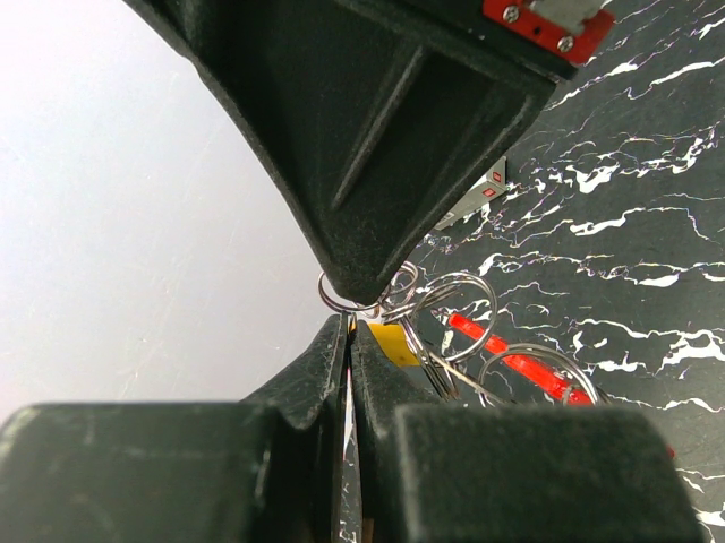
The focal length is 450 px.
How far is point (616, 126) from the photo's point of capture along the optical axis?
42.3cm

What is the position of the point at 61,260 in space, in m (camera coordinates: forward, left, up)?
(0.500, 0.332, 0.016)

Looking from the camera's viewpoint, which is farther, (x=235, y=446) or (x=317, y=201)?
(x=317, y=201)

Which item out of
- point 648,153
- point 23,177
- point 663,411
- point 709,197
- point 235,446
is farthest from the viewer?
point 23,177

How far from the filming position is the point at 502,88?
8.4cm

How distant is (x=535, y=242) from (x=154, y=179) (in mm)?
452

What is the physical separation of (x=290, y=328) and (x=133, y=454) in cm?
59.1

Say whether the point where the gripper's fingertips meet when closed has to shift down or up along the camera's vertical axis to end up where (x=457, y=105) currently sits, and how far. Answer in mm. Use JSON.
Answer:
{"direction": "up", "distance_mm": 54}

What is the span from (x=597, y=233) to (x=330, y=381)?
384 millimetres

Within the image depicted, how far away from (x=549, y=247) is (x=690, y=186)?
12.5 cm

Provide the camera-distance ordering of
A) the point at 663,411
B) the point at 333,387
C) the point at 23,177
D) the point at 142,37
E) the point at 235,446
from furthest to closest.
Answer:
the point at 142,37 → the point at 23,177 → the point at 663,411 → the point at 333,387 → the point at 235,446

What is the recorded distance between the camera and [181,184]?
564mm

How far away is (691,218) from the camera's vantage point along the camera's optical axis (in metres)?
0.33

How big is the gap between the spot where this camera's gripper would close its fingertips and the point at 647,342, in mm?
282

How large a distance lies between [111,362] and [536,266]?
0.48 m

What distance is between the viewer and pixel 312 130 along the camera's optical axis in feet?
0.32

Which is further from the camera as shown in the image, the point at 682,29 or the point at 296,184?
the point at 682,29

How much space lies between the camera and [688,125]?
1.192 ft

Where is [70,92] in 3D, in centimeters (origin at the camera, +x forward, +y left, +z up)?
(51.3, 33.1, 21.3)

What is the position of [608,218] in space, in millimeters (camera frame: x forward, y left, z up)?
(393, -227, 50)

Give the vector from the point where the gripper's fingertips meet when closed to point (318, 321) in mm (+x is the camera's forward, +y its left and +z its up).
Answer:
(484, 48, -48)

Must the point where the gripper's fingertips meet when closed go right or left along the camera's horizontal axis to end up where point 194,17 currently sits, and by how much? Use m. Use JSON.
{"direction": "left", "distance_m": 0.026}

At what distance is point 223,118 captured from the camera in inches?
23.34

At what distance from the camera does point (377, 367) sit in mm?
100

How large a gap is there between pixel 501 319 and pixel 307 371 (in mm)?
394

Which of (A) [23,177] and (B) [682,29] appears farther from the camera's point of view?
(A) [23,177]

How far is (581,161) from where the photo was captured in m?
0.44
